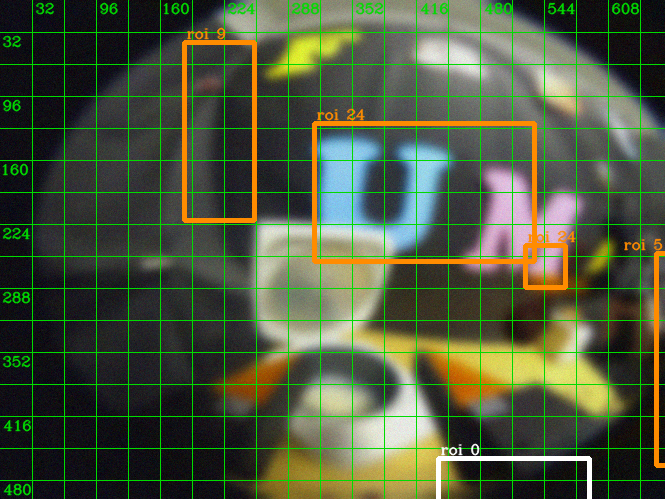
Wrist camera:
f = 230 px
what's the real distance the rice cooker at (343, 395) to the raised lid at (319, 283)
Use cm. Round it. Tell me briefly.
approx 27 cm
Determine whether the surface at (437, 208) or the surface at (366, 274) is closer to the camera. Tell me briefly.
It's the surface at (366, 274).
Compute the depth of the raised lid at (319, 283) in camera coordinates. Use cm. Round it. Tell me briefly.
The raised lid at (319, 283) sits about 37 cm away.
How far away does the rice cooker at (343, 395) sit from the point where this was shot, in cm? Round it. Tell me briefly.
It's 36 cm away.
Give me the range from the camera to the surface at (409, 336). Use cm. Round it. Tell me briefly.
That's 67 cm.
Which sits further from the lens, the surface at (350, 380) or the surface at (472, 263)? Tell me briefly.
The surface at (472, 263) is further away.
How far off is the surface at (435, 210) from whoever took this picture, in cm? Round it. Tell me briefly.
It's about 49 cm away.
